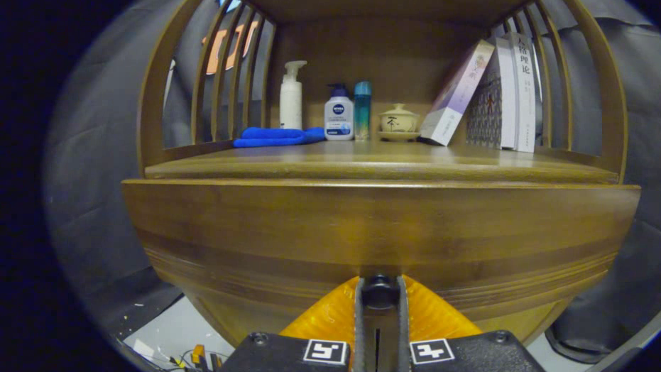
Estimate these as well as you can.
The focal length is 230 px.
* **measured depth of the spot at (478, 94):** 34.4 centimetres
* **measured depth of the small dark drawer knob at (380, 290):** 12.3 centimetres
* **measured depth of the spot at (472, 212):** 12.0 centimetres
